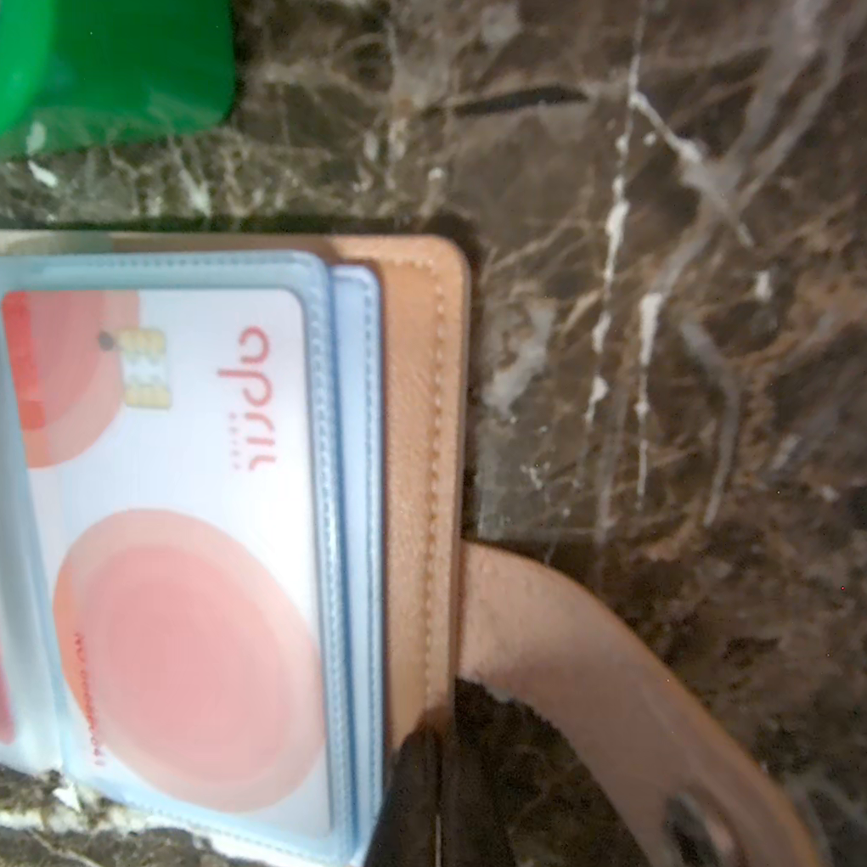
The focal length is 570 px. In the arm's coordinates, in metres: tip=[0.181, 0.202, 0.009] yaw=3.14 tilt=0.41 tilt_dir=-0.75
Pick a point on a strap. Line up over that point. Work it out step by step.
Strap: at (549, 648)
Where the gripper would land: (439, 742)
Error right in the image ≈ 0.018 m
Error up in the image ≈ 0.023 m
Image right, in the arm's axes = (cos(yaw), sin(yaw)) = (cos(3.14), sin(3.14)) = (-1.000, 0.002)
Image up, in the arm's axes = (-sin(yaw), cos(yaw)) = (-0.002, -1.000)
Move = error right × image right + error up × image up = 0.018 × (-1.000, 0.002) + 0.023 × (-0.002, -1.000) = (-0.018, -0.023) m
Target = tip + move = (0.181, 0.202) + (-0.018, -0.023) = (0.163, 0.179) m
Length of the move = √((-0.018)² + (-0.023)²) = 0.029 m
Lined up before the move (within 0.02 m)? 0.029 ≥ 0.02, so no
